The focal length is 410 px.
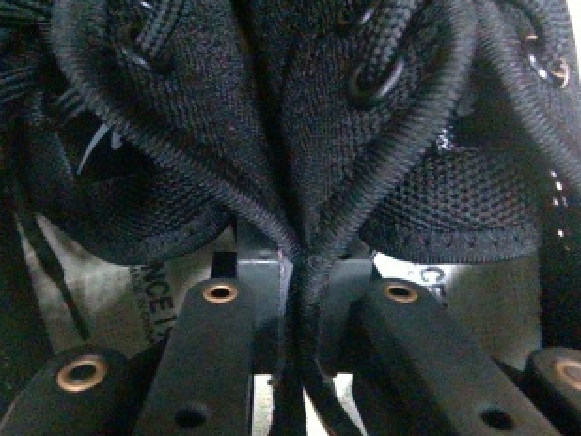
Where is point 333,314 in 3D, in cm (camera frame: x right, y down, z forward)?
(0.8, 1.9, 8.3)

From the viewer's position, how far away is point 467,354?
62 mm

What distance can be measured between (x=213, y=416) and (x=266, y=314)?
0.111 ft

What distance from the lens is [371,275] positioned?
82mm

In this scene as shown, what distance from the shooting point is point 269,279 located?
0.082 metres

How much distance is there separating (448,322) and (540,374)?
14 mm

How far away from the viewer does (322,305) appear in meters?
0.083

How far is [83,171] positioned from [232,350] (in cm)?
5.8

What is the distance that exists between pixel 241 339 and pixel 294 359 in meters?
0.028

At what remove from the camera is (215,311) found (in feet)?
0.228

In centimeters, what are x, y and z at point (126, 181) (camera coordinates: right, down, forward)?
(-3.8, -0.8, 9.1)

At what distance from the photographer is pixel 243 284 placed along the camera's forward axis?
7.8cm

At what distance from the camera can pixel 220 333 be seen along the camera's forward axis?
0.211 feet

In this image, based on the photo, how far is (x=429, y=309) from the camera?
0.073 metres

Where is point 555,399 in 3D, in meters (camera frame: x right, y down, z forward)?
(0.035, 0.024, 0.058)

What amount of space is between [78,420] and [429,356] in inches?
1.91

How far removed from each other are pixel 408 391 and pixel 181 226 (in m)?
0.057

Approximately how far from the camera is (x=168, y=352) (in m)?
0.059
